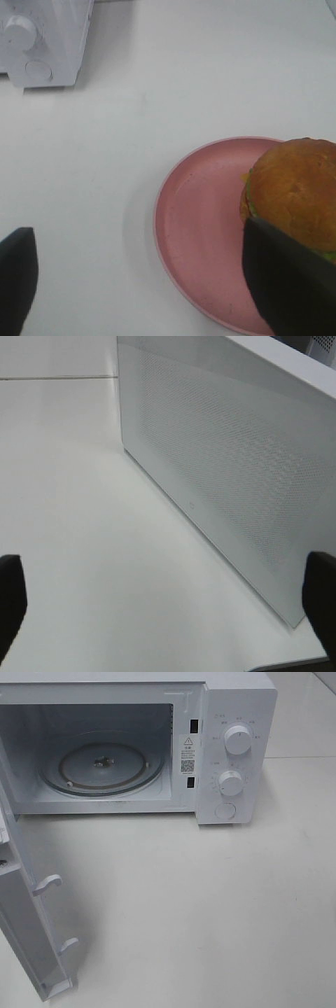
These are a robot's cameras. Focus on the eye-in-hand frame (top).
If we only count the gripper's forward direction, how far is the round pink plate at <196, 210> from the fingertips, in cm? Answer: 23.4 cm.
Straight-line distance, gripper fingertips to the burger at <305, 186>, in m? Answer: 0.207 m.
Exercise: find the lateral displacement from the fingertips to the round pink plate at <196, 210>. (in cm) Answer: Right: 6.7 cm.
